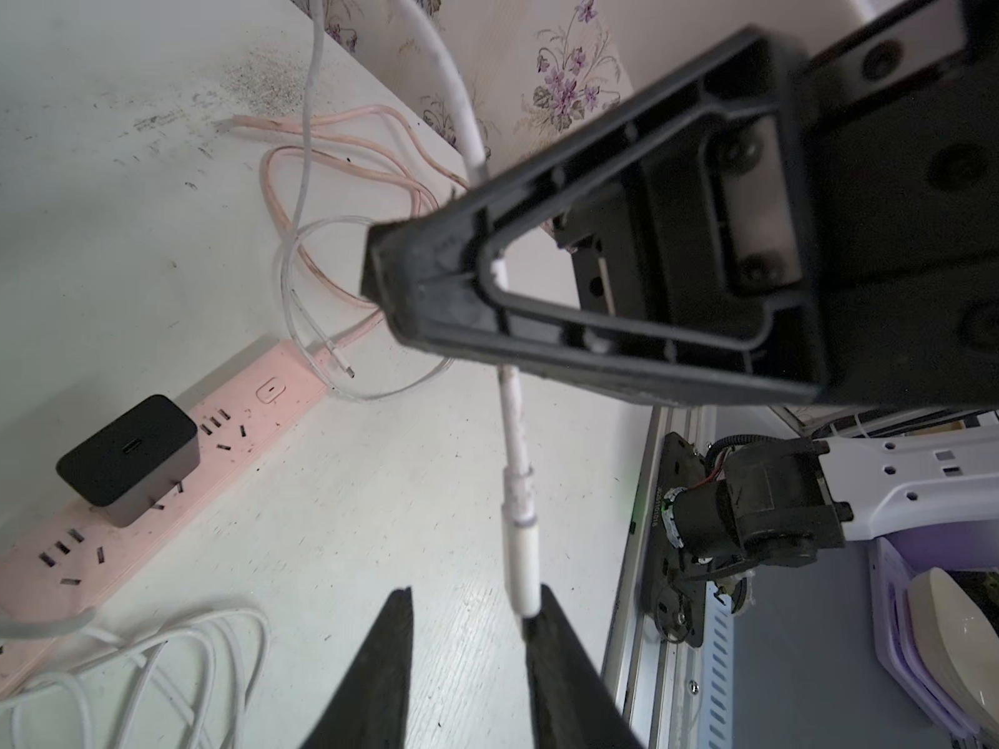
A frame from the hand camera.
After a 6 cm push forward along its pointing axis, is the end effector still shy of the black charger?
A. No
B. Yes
B.
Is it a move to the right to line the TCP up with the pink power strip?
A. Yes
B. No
B.
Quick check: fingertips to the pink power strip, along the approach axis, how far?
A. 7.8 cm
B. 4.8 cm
A.
